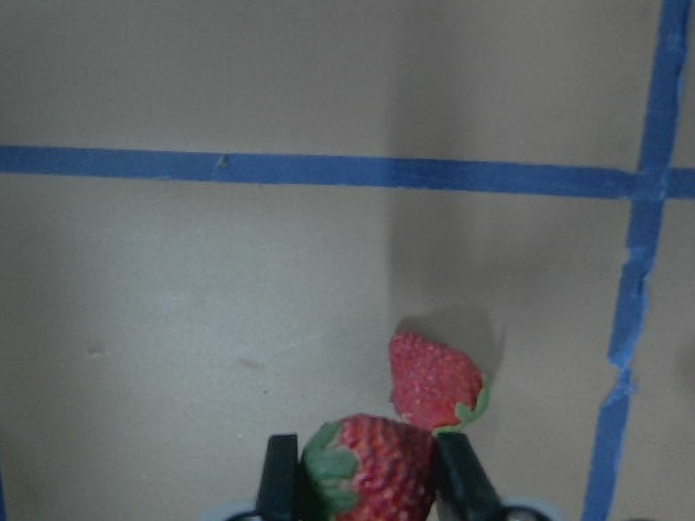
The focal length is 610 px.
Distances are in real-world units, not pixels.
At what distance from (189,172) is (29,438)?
0.425 ft

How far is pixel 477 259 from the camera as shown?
206mm

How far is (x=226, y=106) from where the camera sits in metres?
0.199

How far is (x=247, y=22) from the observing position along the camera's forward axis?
0.192 meters

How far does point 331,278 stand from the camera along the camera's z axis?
212 millimetres

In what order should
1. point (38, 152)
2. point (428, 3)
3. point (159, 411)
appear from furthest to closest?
1. point (159, 411)
2. point (38, 152)
3. point (428, 3)

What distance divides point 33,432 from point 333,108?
0.173 meters

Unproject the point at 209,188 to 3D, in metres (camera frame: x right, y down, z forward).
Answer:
(-0.047, -0.025, 0.207)

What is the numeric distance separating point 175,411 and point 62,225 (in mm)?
81

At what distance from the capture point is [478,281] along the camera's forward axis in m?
0.208

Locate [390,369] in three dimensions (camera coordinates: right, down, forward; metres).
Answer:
(0.015, 0.039, 0.219)

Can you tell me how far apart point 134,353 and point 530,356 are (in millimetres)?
143

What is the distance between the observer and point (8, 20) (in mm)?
198

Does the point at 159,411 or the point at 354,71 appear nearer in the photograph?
the point at 354,71

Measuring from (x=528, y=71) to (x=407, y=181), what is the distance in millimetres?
50

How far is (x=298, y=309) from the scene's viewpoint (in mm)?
215

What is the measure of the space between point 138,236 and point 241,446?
88 millimetres

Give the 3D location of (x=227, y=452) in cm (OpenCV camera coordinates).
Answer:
(-4.6, 7.4, 23.3)

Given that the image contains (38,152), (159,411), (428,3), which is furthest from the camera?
(159,411)

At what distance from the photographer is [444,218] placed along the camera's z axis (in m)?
0.203

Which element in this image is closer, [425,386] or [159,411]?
[425,386]

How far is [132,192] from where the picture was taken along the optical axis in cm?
20.9

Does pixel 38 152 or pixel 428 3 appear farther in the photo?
pixel 38 152
